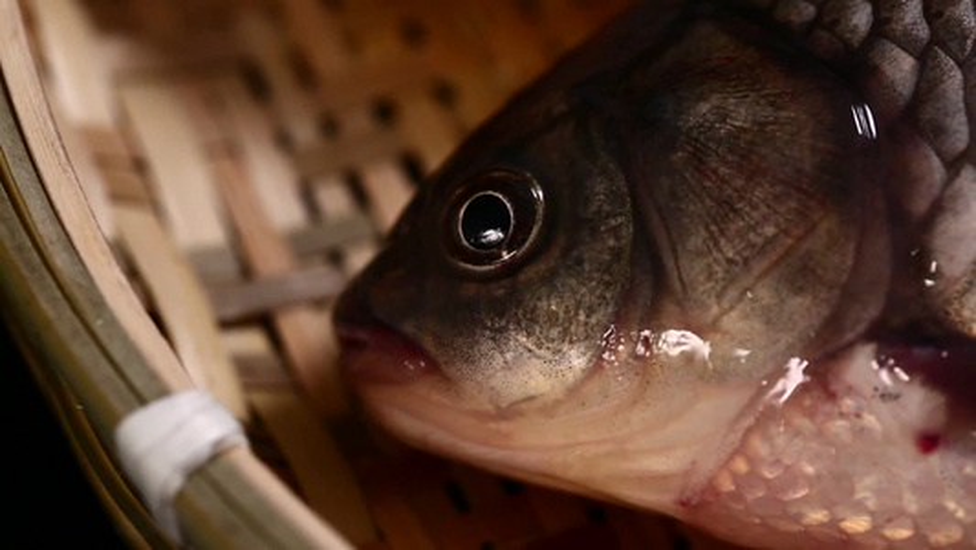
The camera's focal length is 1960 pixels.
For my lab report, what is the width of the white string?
about 1.6 centimetres
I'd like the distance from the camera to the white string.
about 26.1 centimetres
